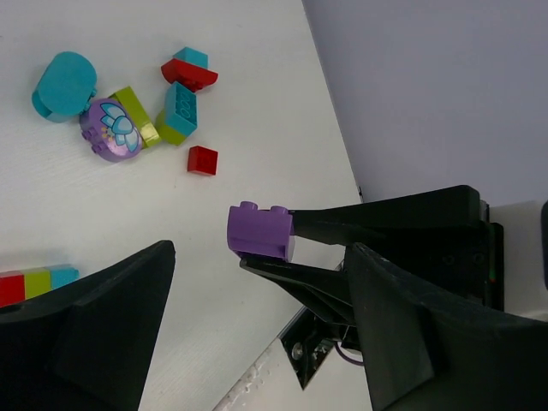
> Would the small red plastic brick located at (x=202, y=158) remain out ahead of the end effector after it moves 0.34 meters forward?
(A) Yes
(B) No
B
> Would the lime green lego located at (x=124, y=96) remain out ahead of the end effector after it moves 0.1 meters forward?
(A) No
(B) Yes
B
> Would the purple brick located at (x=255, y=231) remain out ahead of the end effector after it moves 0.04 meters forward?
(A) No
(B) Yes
A
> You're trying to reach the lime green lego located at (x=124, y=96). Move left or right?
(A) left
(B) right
A
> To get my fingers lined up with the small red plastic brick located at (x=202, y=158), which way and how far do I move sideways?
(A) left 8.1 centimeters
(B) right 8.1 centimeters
A
